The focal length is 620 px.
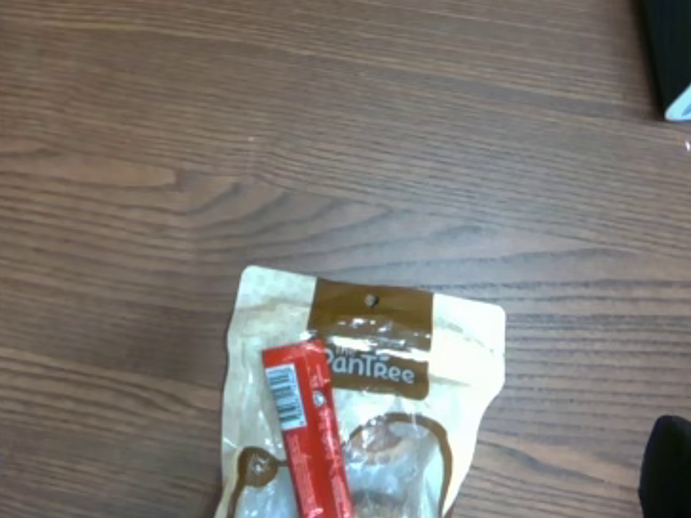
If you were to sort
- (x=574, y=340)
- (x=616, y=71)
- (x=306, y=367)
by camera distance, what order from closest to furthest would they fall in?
1. (x=306, y=367)
2. (x=574, y=340)
3. (x=616, y=71)

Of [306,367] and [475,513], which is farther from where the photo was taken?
[475,513]

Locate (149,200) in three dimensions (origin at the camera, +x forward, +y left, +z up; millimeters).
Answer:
(368, 120, 36)

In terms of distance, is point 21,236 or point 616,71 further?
point 616,71

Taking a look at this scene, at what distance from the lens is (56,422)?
347 mm

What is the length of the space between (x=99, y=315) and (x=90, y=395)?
0.05 meters

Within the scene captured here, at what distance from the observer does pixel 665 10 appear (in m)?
0.38

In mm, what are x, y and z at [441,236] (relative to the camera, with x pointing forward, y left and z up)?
(377, -57, 14)

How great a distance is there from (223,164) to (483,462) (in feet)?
0.76

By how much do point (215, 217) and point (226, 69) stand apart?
9.6 centimetres

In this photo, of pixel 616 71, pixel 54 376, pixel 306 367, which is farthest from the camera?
pixel 616 71

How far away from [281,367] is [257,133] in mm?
145

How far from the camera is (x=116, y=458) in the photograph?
347mm

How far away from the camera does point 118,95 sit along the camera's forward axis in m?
0.38

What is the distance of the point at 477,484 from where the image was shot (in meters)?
0.36

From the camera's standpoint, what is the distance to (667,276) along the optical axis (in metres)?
0.38

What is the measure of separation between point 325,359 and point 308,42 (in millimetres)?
200

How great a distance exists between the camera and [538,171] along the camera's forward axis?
0.39m

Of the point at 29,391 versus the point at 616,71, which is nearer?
the point at 29,391

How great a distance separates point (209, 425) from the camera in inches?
13.89

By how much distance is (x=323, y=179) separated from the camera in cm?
37.7

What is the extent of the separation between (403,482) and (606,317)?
0.16 meters

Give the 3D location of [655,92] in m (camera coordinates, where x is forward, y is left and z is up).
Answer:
(0.399, -0.197, 0.107)
